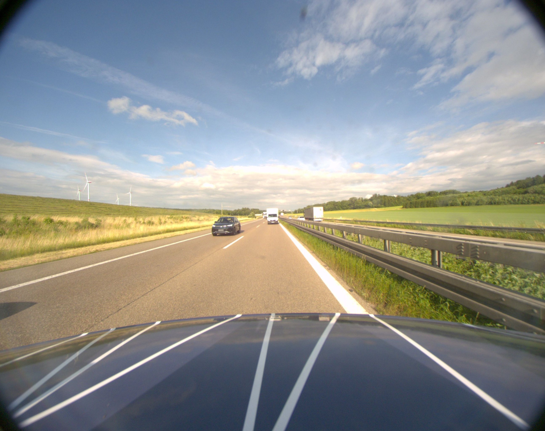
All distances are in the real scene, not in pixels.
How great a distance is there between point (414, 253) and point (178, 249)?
34.7ft

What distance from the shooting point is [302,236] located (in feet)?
41.0

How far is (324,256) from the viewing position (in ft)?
22.3

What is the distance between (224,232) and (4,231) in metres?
19.4

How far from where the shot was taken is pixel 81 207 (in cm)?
4932

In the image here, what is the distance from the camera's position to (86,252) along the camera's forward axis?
34.8ft

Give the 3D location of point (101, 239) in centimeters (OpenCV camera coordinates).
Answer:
(-1253, 157, 1394)

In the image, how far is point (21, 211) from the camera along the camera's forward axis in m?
31.8

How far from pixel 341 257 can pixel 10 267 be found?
43.4 feet

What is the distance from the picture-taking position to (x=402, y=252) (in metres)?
3.47

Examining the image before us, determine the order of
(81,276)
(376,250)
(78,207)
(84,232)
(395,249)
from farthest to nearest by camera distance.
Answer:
(78,207)
(84,232)
(81,276)
(376,250)
(395,249)

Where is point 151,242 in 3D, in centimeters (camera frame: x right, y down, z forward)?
(-914, 185, 1436)

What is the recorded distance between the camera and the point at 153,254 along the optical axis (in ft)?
30.8

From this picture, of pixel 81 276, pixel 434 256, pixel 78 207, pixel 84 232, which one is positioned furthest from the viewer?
pixel 78 207

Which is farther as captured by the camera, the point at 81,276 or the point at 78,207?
the point at 78,207

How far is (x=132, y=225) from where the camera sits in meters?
29.9

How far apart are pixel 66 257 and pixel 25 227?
61.4 ft

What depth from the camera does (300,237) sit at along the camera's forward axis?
13069mm

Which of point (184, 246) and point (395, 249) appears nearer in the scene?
point (395, 249)

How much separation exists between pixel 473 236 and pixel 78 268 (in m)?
24.2

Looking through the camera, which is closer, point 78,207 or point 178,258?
point 178,258

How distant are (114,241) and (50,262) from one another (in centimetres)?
718

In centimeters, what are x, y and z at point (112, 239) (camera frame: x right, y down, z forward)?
(-1242, 166, 1475)
